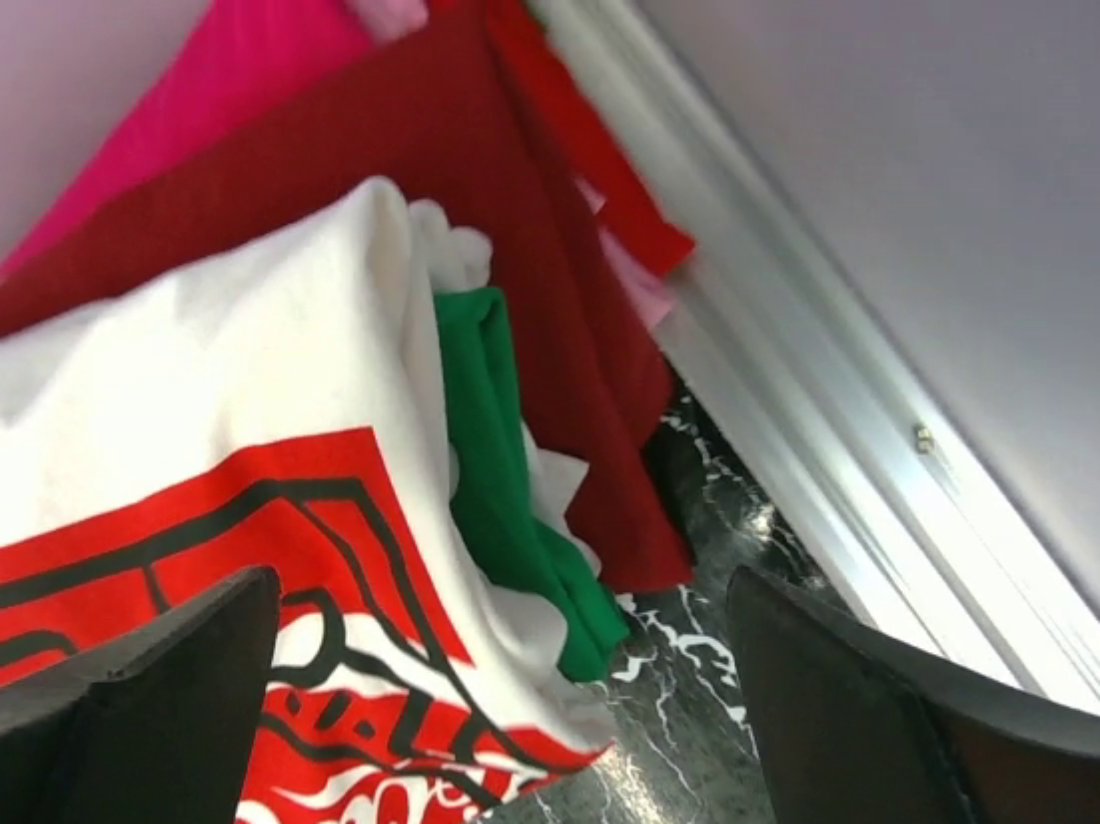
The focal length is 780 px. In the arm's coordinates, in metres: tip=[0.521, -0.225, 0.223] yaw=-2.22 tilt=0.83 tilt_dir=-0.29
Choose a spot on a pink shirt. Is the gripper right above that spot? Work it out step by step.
Pink shirt: pixel (246, 60)
Where the gripper would land: (676, 484)
Offset right in the picture: about -0.139 m
Offset up in the picture: about 0.160 m
Picture right, in the arm's axes = (cos(yaw), sin(yaw)) = (cos(-2.22), sin(-2.22)) = (-0.605, -0.797)
Picture up, in the arm's axes = (-sin(yaw), cos(yaw)) = (0.797, -0.605)
Move = offset right * picture right + offset up * picture up = -0.139 * (-0.605, -0.797) + 0.160 * (0.797, -0.605) = (0.212, 0.014) m
New position = tip + move = (0.521, -0.225) + (0.212, 0.014) = (0.733, -0.211) m
Length of the move = sqrt(0.212^2 + 0.014^2) = 0.212 m
Lined up (within 0.02 m)? 0.212 >= 0.02, so no
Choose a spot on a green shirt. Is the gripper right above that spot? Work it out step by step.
Green shirt: pixel (504, 479)
Where the gripper would land: (676, 484)
Offset right in the picture: about -0.030 m
Offset up in the picture: about 0.013 m
Picture right, in the arm's axes = (cos(yaw), sin(yaw)) = (cos(-2.22), sin(-2.22)) = (-0.605, -0.797)
Picture up, in the arm's axes = (-sin(yaw), cos(yaw)) = (0.797, -0.605)
Move = offset right * picture right + offset up * picture up = -0.030 * (-0.605, -0.797) + 0.013 * (0.797, -0.605) = (0.029, 0.016) m
New position = tip + move = (0.521, -0.225) + (0.029, 0.016) = (0.550, -0.209) m
Length of the move = sqrt(0.029^2 + 0.016^2) = 0.033 m
Lined up (within 0.02 m)? 0.033 >= 0.02, so no
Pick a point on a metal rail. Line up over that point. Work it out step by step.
Metal rail: pixel (823, 461)
Where the gripper would land: (676, 484)
Offset right in the picture: about 0.059 m
Offset up in the picture: about 0.011 m
Picture right, in the arm's axes = (cos(yaw), sin(yaw)) = (cos(-2.22), sin(-2.22)) = (-0.605, -0.797)
Picture up, in the arm's axes = (-sin(yaw), cos(yaw)) = (0.797, -0.605)
Move = offset right * picture right + offset up * picture up = 0.059 * (-0.605, -0.797) + 0.011 * (0.797, -0.605) = (-0.027, -0.054) m
New position = tip + move = (0.521, -0.225) + (-0.027, -0.054) = (0.494, -0.279) m
Length of the move = sqrt((-0.027)^2 + (-0.054)^2) = 0.060 m
Already lined up (within 0.02 m)? 0.060 >= 0.02, so no
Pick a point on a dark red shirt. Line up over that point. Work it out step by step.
Dark red shirt: pixel (464, 162)
Where the gripper would land: (676, 484)
Offset right in the picture: about -0.048 m
Offset up in the picture: about 0.110 m
Picture right, in the arm's axes = (cos(yaw), sin(yaw)) = (cos(-2.22), sin(-2.22)) = (-0.605, -0.797)
Picture up, in the arm's axes = (-sin(yaw), cos(yaw)) = (0.797, -0.605)
Move = offset right * picture right + offset up * picture up = -0.048 * (-0.605, -0.797) + 0.110 * (0.797, -0.605) = (0.117, -0.028) m
New position = tip + move = (0.521, -0.225) + (0.117, -0.028) = (0.638, -0.253) m
Length of the move = sqrt(0.117^2 + (-0.028)^2) = 0.120 m
Already lined up (within 0.02 m)? 0.120 >= 0.02, so no
